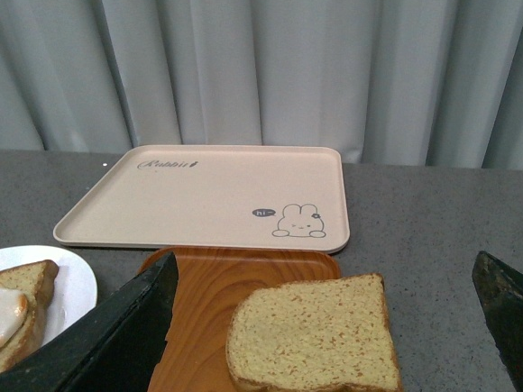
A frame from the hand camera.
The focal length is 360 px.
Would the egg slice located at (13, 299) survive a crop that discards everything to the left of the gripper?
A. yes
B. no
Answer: B. no
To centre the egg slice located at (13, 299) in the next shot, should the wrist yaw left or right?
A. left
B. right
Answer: A. left
